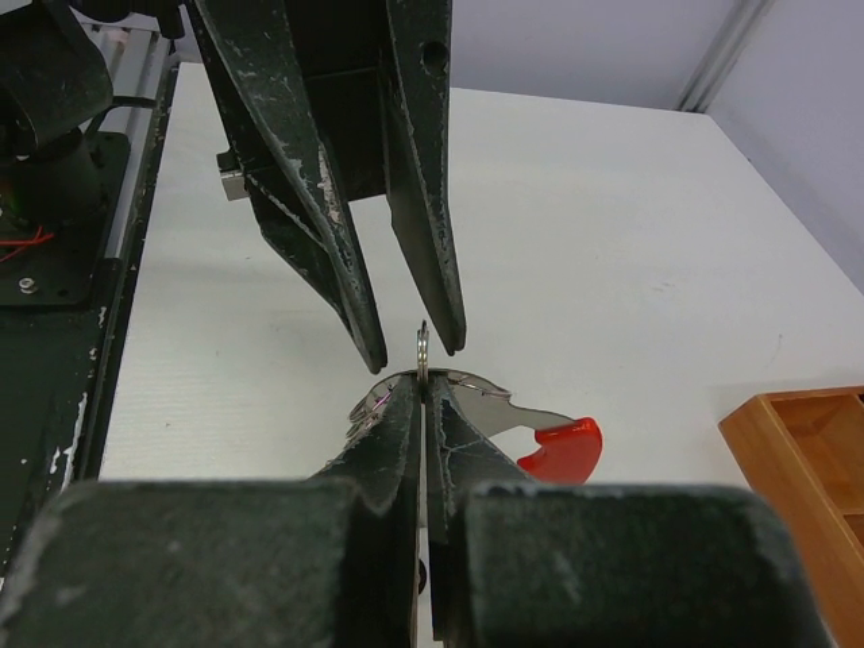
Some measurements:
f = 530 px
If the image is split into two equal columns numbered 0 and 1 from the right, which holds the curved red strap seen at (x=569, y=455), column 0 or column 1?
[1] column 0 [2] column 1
1
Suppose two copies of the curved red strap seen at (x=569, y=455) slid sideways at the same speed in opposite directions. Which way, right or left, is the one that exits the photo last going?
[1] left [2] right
1
